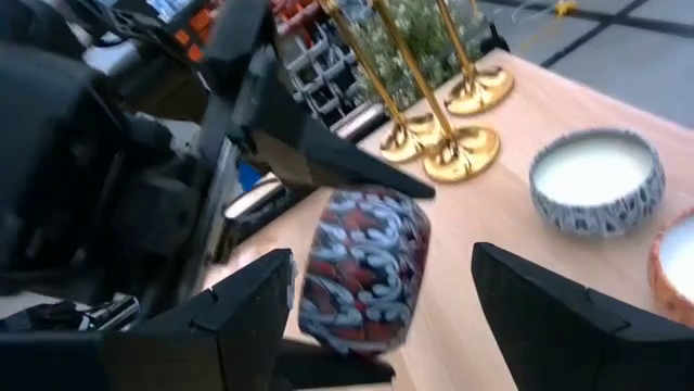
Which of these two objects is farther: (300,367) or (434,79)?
(434,79)

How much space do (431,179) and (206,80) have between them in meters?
0.213

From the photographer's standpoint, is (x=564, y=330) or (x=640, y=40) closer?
(x=564, y=330)

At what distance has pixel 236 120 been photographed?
13.4cm

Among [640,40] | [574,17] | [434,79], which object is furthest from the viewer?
[574,17]

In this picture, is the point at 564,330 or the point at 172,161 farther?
the point at 172,161

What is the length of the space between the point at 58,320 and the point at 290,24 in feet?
6.117

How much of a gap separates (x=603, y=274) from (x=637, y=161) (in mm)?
61

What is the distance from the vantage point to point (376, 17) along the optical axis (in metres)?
0.477

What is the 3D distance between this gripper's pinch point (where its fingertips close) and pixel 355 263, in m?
0.009

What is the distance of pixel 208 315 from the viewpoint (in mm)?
62

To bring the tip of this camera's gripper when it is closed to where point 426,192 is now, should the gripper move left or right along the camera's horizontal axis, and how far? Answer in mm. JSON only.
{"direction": "right", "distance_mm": 19}

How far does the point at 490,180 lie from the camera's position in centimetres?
26.6

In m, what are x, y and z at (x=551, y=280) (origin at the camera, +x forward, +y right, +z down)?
(0.076, 0.045, 0.018)

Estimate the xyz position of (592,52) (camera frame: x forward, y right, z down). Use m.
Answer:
(1.738, 1.224, -0.731)

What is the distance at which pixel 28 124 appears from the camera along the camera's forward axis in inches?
2.92

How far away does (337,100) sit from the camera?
226.2 cm

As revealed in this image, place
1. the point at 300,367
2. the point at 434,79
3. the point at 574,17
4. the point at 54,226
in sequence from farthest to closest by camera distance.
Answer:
the point at 574,17, the point at 434,79, the point at 300,367, the point at 54,226

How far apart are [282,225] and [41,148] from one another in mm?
613

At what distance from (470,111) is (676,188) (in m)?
0.171

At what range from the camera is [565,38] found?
1.928 metres

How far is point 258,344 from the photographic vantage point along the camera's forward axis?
0.076 metres

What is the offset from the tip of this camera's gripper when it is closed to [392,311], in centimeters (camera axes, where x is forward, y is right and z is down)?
(0.1, 0.3, 1.7)

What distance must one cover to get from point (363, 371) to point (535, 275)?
0.069m

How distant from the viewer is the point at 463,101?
1.103 ft

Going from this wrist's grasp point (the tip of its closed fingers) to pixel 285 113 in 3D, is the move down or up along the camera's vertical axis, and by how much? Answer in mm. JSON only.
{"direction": "up", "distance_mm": 50}

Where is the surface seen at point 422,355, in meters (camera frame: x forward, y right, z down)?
(0.211, 0.044, 0.095)
